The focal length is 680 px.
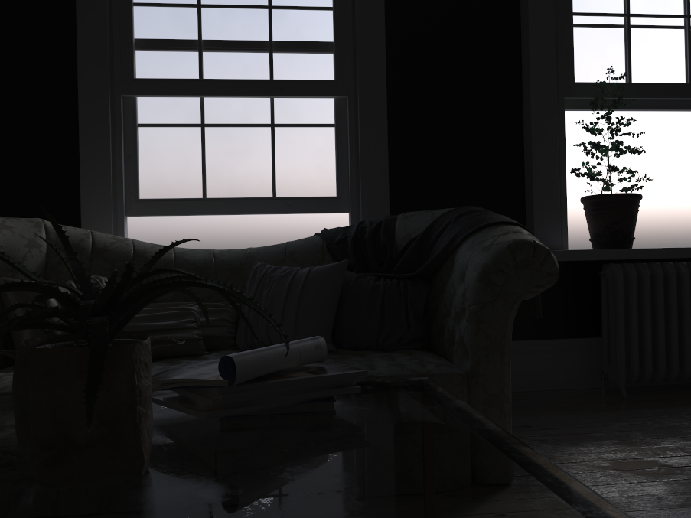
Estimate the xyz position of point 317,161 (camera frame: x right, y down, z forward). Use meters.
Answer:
(-0.17, -0.62, 4.27)

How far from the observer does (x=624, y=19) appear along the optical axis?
4.46 metres

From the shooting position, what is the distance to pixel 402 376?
2.67 metres

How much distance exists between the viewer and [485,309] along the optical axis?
270 cm

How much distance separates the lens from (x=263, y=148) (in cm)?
423

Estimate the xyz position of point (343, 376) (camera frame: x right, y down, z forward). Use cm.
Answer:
(0, 23, 135)

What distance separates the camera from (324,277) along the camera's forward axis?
10.6 ft

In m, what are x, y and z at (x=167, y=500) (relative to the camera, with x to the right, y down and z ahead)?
(-0.23, 0.31, 0.87)

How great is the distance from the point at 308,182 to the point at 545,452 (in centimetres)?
215

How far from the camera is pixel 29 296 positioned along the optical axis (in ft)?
10.0

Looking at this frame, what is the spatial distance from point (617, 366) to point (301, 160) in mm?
2332

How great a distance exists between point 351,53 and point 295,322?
6.28 feet

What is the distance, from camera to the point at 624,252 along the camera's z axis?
4222mm

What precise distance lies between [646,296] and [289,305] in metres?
2.31

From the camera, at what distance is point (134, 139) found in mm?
4117

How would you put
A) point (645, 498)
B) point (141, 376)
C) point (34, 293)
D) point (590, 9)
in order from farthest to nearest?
point (590, 9) > point (34, 293) > point (645, 498) > point (141, 376)

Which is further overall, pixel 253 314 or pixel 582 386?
pixel 582 386

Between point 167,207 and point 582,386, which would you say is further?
point 582,386

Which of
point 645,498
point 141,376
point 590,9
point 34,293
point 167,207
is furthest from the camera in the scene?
point 590,9

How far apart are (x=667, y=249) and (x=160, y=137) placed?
10.6 ft

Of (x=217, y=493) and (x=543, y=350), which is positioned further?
(x=543, y=350)

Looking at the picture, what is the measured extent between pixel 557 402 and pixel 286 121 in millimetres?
2381

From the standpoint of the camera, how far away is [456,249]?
10.2 ft
